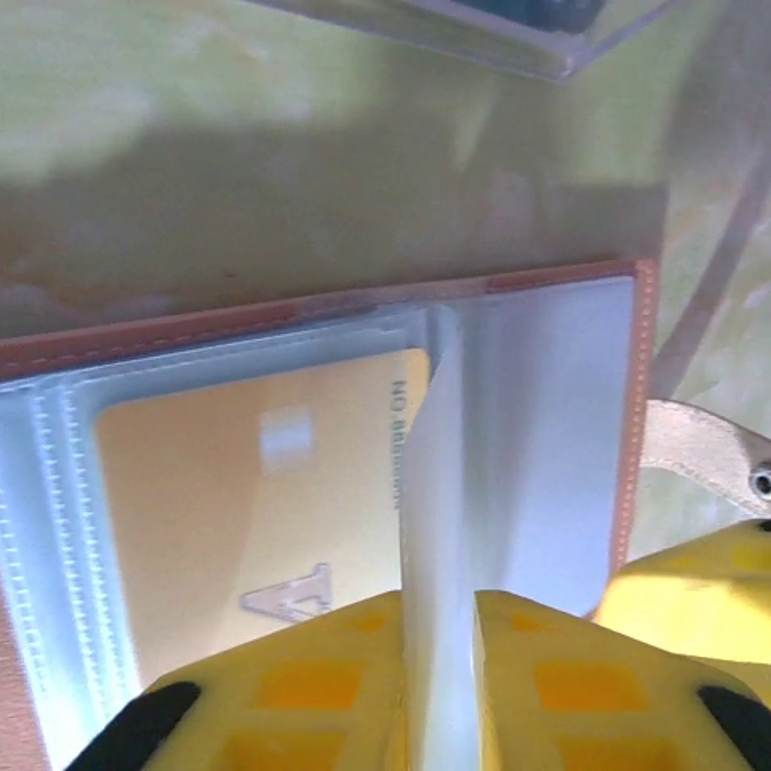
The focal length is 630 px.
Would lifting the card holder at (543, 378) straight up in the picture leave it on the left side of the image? no
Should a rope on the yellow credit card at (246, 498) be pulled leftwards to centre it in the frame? no
